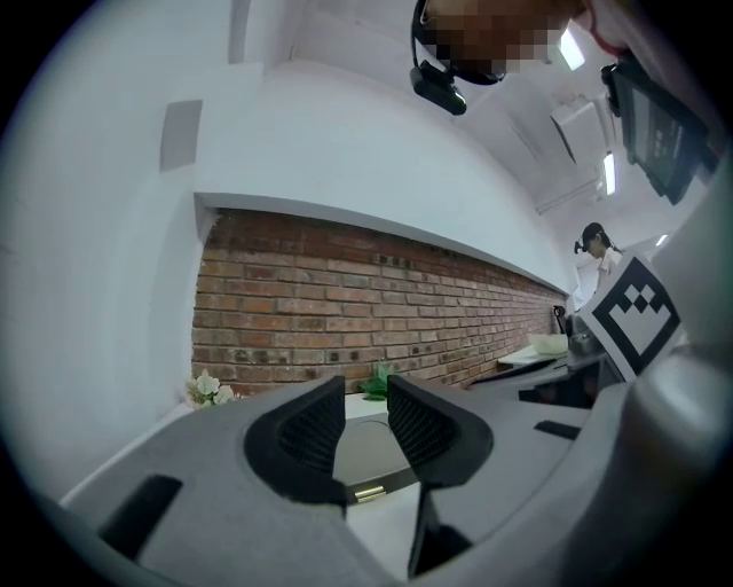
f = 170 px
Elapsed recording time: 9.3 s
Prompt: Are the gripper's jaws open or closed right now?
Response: The gripper is open, with a clear gap between its two black jaws.

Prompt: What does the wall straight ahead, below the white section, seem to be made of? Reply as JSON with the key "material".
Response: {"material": "brick"}

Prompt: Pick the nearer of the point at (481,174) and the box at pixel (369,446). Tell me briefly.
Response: The box at pixel (369,446) is nearer the lens.

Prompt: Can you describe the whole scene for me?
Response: This is a fisheye view from a gripper in a bright room with white walls and a recessed brick section. Someone with a blurred face and head-mounted gear leans in at the top, and another person in a dark cap stands in the background on the right. Some white flowers and green leaves can be seen beyond the gripper, and a black-and-white marker is on the right.

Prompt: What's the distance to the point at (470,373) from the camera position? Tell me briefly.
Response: Close to 874 mm.

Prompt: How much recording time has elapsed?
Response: The elapsed recording time is 9.3 s.

